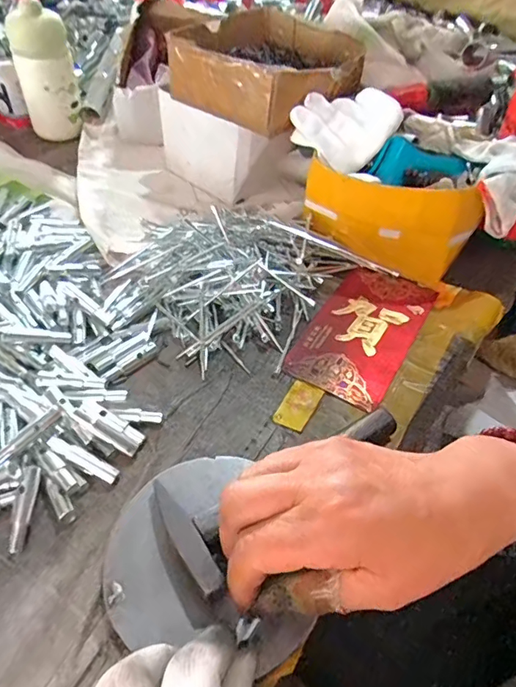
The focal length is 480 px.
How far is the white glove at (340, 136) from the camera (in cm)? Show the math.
Opposite edges: (289, 119), (403, 119)
Physical span ≈ 11.1 cm
Apparent span = 403 - 289 = 114 px
Depth = focal length · physical span / apparent span = 480 · 11.1 / 114 = 46.7 cm
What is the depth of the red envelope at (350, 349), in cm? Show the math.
Opposite edges: (389, 275), (327, 392)
Physical span ≈ 11.9 cm
Apparent span = √((389 - 327)² + (392 - 275)²) = 132 px
Depth = focal length · physical span / apparent span = 480 · 11.9 / 132 = 43.3 cm
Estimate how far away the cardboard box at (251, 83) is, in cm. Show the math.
Opposite edges: (173, 31), (348, 94)
Physical span ≈ 19.9 cm
Apparent span = √((348 - 173)² + (94 - 31)²) = 186 px
Depth = focal length · physical span / apparent span = 480 · 19.9 / 186 = 51.4 cm
